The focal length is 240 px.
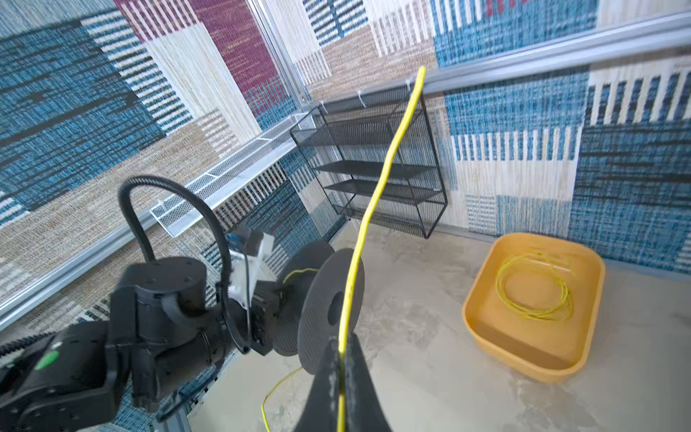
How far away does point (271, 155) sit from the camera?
0.652 m

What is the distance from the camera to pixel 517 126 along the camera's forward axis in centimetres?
45.6

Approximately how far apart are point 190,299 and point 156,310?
0.083 feet

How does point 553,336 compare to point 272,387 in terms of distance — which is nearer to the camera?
point 553,336

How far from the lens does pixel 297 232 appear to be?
0.838 meters

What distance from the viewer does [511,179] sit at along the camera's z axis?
1.713 ft

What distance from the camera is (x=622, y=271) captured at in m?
0.443

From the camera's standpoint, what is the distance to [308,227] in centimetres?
86.9

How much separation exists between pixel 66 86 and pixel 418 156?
28.69 inches

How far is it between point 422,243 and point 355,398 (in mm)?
657

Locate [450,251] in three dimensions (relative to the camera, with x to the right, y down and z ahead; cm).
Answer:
(27.9, 9.2, 62.7)

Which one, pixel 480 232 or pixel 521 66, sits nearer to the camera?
pixel 521 66

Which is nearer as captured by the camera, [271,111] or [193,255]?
[193,255]

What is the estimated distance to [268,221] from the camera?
29.81 inches

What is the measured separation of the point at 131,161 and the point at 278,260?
0.448 meters

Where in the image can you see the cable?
(387, 167)

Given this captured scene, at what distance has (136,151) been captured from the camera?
521 millimetres

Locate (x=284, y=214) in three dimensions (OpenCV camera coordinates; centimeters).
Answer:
(-18.7, 0.4, 79.2)
